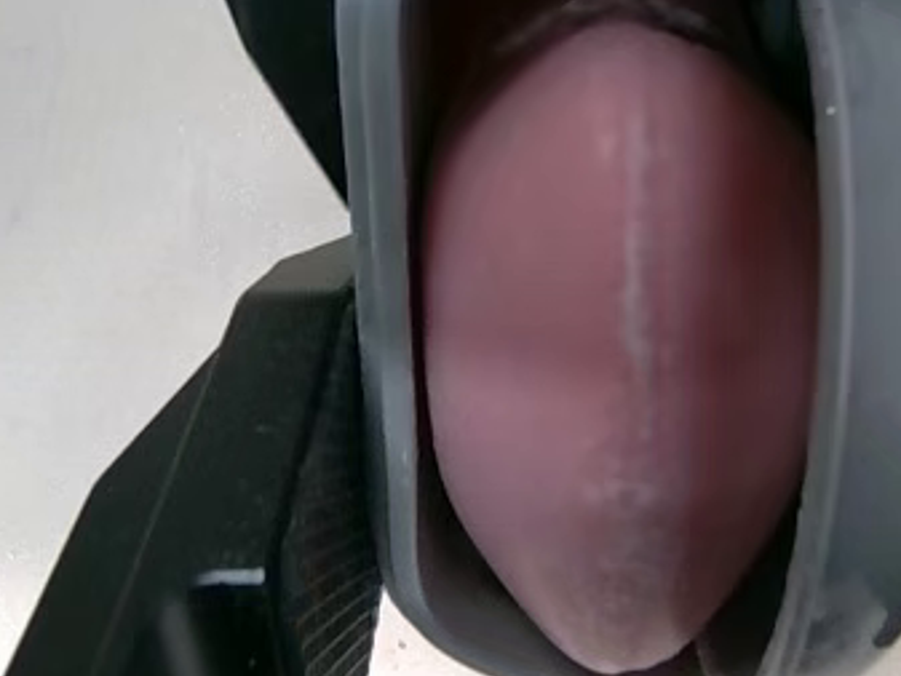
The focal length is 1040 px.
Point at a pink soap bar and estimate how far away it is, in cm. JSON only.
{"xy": [621, 199], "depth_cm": 5.5}
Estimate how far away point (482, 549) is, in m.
0.07
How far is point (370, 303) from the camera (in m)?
0.06
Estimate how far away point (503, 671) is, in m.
0.07
